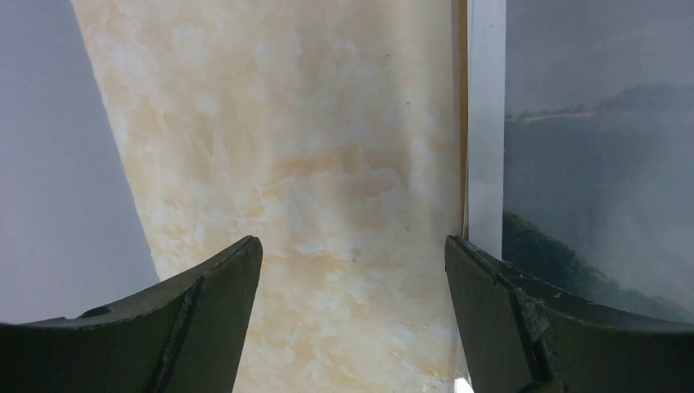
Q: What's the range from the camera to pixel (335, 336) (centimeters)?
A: Around 19.3 cm
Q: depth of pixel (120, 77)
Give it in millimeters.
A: Around 209 mm
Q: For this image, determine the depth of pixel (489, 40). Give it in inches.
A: Around 4.8 in
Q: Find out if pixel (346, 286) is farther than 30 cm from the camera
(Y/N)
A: N
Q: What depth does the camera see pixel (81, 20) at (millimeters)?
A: Around 209 mm
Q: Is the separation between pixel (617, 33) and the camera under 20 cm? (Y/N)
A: Y
